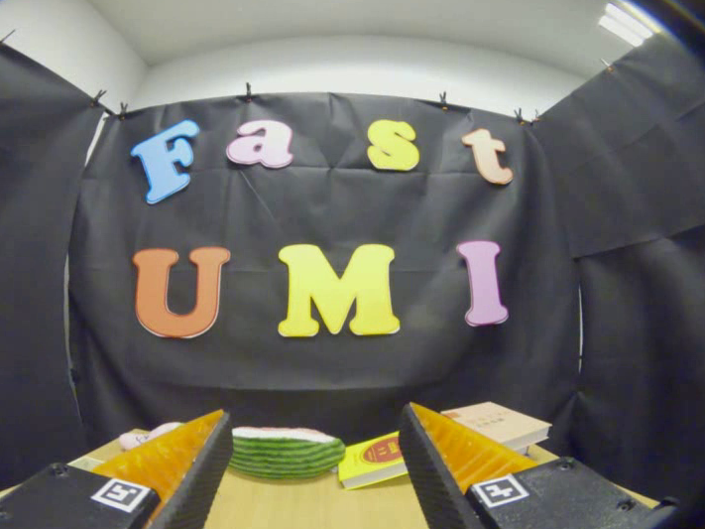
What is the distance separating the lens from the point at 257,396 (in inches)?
30.88

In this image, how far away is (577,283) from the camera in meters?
0.927

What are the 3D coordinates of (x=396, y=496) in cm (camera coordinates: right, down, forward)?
(11.3, 53.1, 47.4)

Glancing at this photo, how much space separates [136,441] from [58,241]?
75.6cm

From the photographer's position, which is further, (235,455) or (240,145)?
(240,145)

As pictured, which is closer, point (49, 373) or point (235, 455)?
point (235, 455)

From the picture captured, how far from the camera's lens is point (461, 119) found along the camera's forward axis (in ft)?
3.590

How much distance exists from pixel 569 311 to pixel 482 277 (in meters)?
0.380

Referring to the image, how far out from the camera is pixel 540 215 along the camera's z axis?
3.253 ft

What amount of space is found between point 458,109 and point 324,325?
3.525 ft

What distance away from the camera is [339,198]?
3.169 feet

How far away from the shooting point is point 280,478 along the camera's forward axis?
0.500m

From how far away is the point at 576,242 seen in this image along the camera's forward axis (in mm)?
928

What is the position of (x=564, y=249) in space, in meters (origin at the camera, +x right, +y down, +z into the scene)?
(0.766, -0.076, 0.953)

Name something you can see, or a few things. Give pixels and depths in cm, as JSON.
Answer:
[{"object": "pale book", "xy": [498, 423], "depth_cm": 61.2}, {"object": "green striped watermelon-slice toy", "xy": [285, 452], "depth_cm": 52.3}, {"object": "yellow book", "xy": [374, 460], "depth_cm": 57.2}]

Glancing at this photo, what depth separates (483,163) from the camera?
103.4cm

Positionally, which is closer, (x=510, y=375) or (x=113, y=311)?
(x=113, y=311)

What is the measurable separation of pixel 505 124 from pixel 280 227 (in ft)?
3.390
